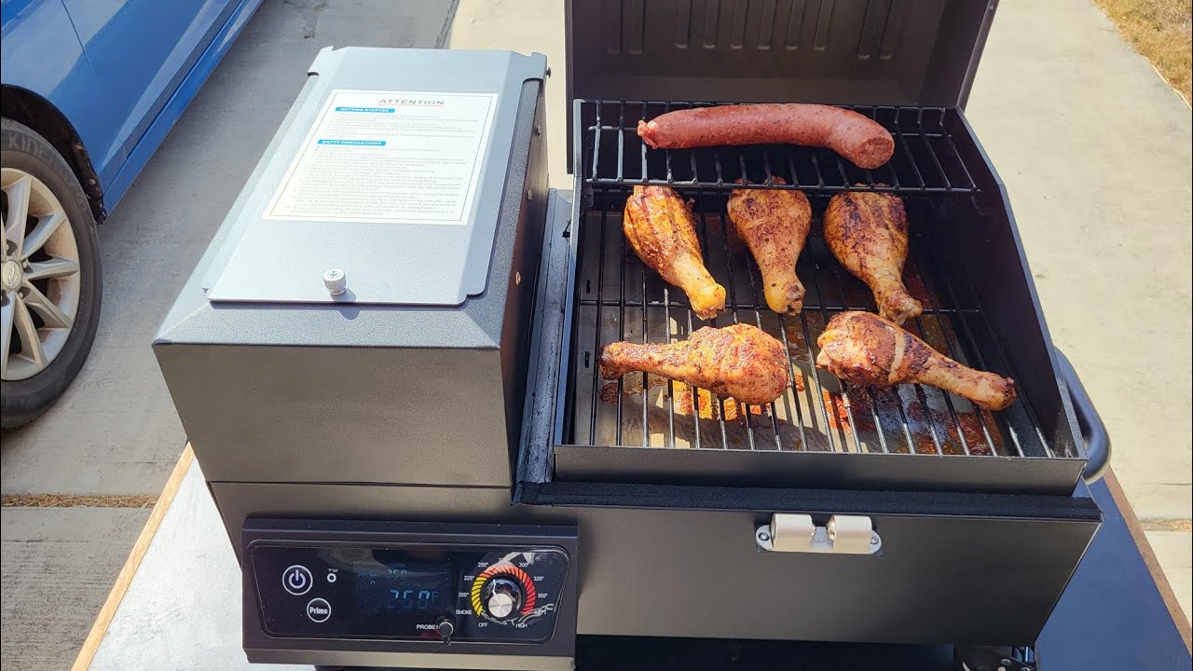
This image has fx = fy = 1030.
The distance between the lens and the stainless cooking grate located at x=809, y=387 is 705mm.
In the real scene, the stainless cooking grate located at x=809, y=387 and the grill control panel located at x=410, y=587 are separated by 294mm, point to point.
The segment joining the browned chicken drumstick located at x=902, y=360 and the smoked sausage link located at x=772, y=130 has a length of 223mm.
The smoked sausage link and the spot at pixel x=814, y=569 differ in depth, and the closer of them is the spot at pixel x=814, y=569.
